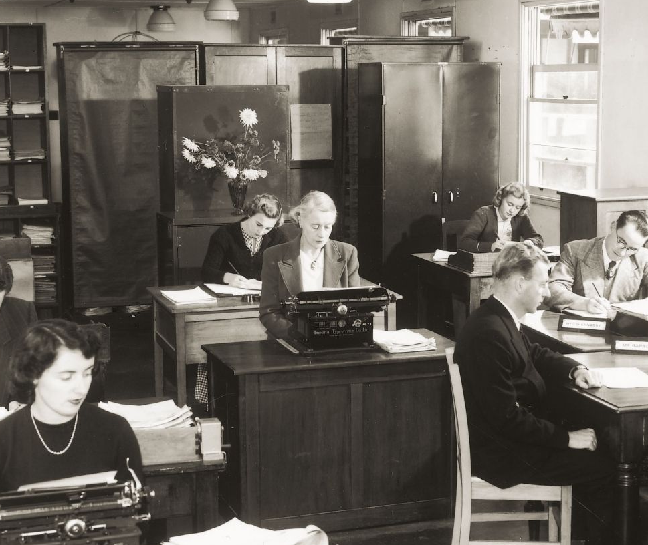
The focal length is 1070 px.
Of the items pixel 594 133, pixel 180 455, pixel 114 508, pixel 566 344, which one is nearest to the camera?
pixel 114 508

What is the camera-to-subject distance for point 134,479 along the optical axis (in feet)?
9.12

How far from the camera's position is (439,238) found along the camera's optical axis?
900 centimetres

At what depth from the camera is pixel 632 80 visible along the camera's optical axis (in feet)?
24.8

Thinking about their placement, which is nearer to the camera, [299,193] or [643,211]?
[643,211]

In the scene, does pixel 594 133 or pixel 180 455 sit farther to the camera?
pixel 594 133

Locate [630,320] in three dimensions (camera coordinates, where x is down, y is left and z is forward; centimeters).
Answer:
(23, -144, 504)

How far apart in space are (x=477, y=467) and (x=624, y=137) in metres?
4.16

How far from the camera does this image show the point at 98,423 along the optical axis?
10.2ft

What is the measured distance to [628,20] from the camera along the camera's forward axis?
7.53 m

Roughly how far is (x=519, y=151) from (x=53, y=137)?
20.1 feet

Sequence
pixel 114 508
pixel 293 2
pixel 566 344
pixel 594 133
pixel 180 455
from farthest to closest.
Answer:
1. pixel 293 2
2. pixel 594 133
3. pixel 566 344
4. pixel 180 455
5. pixel 114 508

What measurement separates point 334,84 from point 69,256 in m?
2.84

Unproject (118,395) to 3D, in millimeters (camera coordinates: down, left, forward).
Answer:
(805, 1341, 7016)

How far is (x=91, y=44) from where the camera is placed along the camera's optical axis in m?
9.15

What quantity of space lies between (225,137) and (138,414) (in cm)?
507

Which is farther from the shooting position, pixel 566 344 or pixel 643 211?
pixel 643 211

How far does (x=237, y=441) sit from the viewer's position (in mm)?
4669

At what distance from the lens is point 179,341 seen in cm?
595

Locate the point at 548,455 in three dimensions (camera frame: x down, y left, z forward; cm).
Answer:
(70, -86, 412)

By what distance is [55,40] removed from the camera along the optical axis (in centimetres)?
1405

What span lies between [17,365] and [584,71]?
20.2 feet

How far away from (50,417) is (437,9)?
7.82 meters
